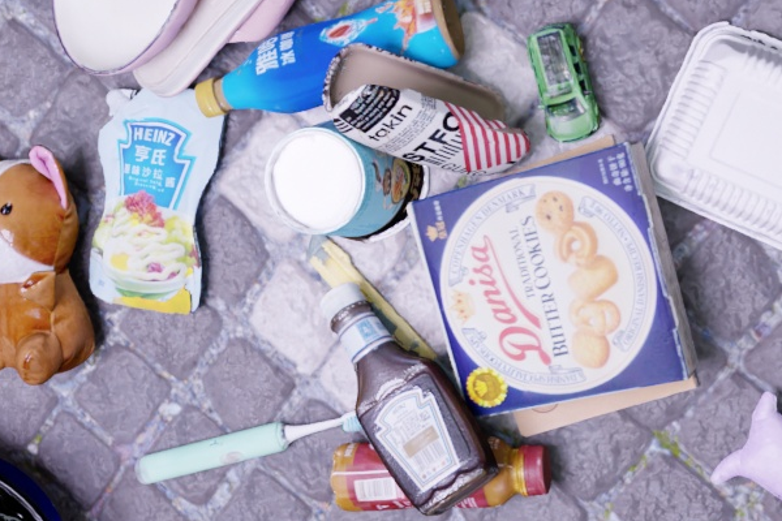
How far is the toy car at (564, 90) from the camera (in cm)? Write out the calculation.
Edge pixels: (550, 25), (577, 141)
Real span ≈ 9.1 cm
Span in the image = √((577 − 550)² + (141 − 25)²) = 119 px
Focal length ≈ 1200 px
Depth = focal length × real span ÷ span in the image = 1200 × 9.1 ÷ 119 = 91.8 cm
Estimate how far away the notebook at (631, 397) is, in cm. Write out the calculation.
Edge pixels: (605, 135), (605, 415)
Real span ≈ 22.1 cm
Span in the image = 415 − 135 = 280 px
Depth = focal length × real span ÷ span in the image = 1200 × 22.1 ÷ 280 = 94.7 cm
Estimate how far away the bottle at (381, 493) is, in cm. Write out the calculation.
Edge pixels: (330, 479), (551, 472)
Real span ≈ 17.9 cm
Span in the image = √((551 − 330)² + (479 − 472)²) = 221 px
Depth = focal length × real span ÷ span in the image = 1200 × 17.9 ÷ 221 = 97.2 cm
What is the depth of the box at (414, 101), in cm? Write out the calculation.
Edge pixels: (324, 82), (530, 150)
Real span ≈ 16.1 cm
Span in the image = √((530 − 324)² + (150 − 82)²) = 217 px
Depth = focal length × real span ÷ span in the image = 1200 × 16.1 ÷ 217 = 89.0 cm
